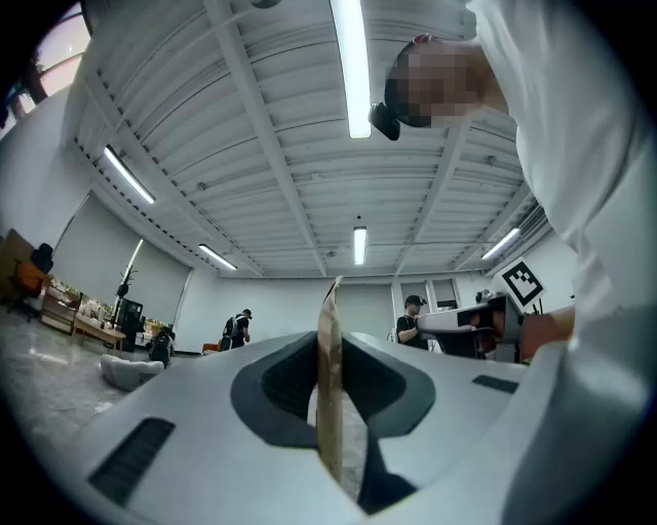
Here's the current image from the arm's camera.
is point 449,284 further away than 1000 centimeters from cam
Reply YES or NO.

NO

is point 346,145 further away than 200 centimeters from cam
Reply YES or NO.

NO

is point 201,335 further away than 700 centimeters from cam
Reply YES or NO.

NO

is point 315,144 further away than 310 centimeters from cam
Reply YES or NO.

NO

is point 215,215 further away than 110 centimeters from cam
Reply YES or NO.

YES

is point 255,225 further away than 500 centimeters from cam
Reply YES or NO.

NO

